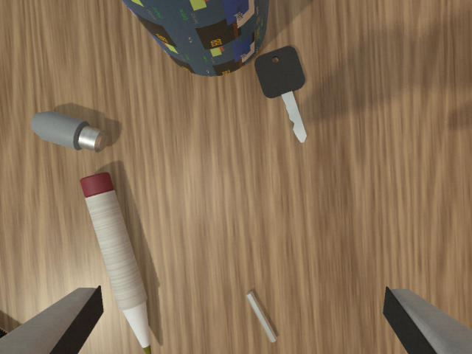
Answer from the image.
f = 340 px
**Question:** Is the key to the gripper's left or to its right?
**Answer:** Right

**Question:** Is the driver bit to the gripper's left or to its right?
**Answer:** Right

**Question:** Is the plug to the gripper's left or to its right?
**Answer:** Left

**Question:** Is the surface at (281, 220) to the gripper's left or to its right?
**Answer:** Right

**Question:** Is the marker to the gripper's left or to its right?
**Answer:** Left

